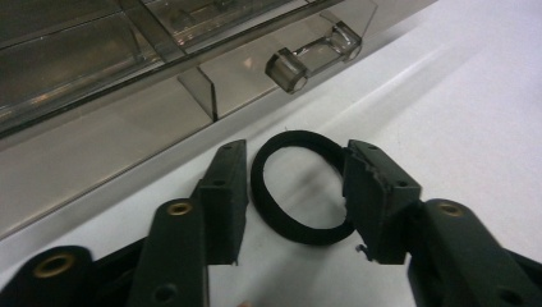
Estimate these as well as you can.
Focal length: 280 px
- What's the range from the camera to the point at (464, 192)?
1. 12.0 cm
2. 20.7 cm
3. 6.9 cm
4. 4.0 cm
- 1. 12.0 cm
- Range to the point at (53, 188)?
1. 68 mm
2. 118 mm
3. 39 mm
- 1. 68 mm
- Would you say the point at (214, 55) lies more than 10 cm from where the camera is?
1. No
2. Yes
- 1. No
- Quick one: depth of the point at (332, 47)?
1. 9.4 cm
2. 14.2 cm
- 1. 9.4 cm
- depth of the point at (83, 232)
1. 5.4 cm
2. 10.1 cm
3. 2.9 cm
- 2. 10.1 cm
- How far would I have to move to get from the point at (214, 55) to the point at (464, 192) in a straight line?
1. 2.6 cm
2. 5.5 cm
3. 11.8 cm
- 3. 11.8 cm
